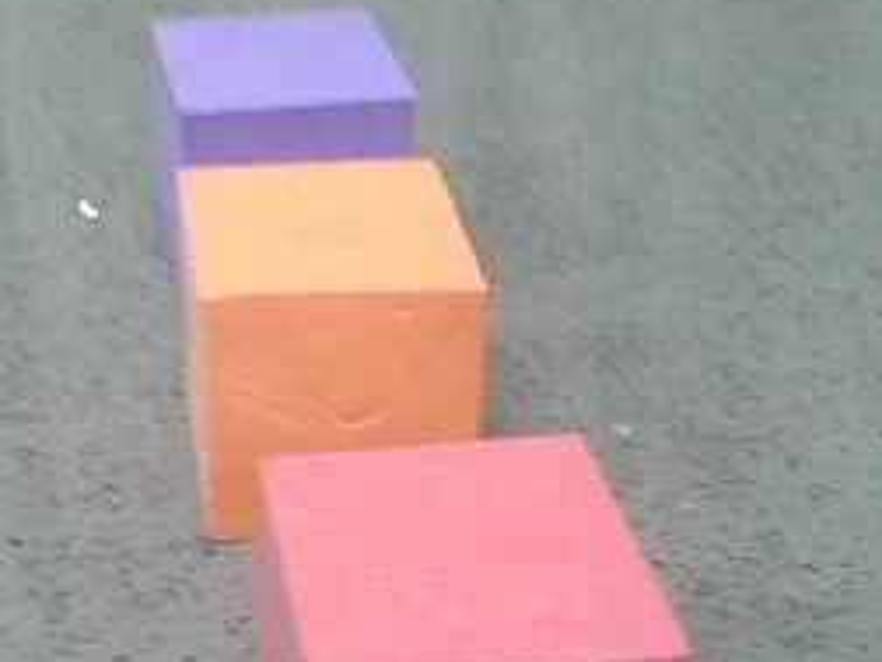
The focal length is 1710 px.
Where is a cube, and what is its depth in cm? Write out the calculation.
Location: (334, 281)
Endpoints: (189, 353), (483, 341)
Span in pixels = √((483 − 189)² + (353 − 341)²) = 294 px
Physical span ≈ 6.1 cm
Depth = focal length × physical span / span in pixels = 1710 × 6.1 / 294 = 35.5 cm
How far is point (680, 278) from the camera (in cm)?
47.8
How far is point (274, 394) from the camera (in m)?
0.359
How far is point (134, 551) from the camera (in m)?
0.380
